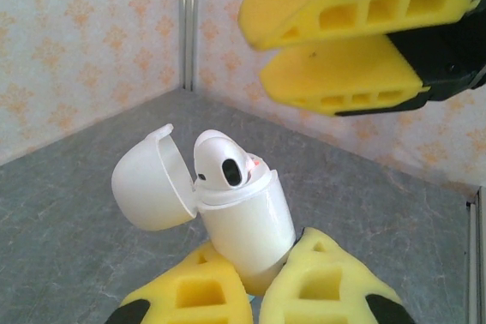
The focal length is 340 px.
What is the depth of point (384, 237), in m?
0.518
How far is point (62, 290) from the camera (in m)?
0.389
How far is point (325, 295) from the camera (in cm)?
7.0
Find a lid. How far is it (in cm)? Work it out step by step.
Position in the image: (153, 191)
Endpoints: (137, 144), (167, 227)
Size in pixels = √((167 - 137)² + (227 - 144)²) = 88 px
Real size ≈ 1.9 cm
Distance = focal length × real size / size in pixels = 340 × 1.9 / 88 = 7.3 cm
